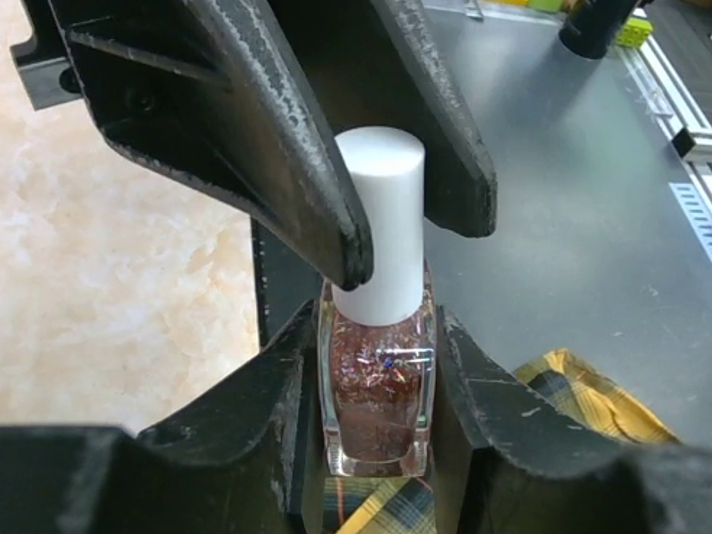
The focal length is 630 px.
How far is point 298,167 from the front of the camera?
0.088 m

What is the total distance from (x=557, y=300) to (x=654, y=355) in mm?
98

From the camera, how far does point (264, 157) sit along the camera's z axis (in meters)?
0.097

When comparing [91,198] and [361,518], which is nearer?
[361,518]

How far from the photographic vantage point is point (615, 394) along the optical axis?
506 millimetres

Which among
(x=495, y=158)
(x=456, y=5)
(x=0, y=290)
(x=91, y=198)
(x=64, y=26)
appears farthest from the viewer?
(x=456, y=5)

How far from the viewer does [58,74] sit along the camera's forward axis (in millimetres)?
138

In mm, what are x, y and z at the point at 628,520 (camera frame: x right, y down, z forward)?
(15, 14, 34)

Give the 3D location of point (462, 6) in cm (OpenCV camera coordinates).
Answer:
(14.0, -34.3, 80.3)

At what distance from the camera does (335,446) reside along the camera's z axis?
0.122 m

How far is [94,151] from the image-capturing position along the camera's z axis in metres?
0.533

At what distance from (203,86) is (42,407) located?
1.202 feet

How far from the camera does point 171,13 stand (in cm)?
11.1

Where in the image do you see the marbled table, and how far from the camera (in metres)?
[73, 226], 0.489 metres

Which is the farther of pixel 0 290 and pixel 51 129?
pixel 51 129

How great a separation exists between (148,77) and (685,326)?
580mm

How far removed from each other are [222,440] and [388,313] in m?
0.042

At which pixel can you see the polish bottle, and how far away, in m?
(378, 401), 0.113 m

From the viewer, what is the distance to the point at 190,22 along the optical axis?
4.05 inches

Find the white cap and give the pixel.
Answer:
(381,219)
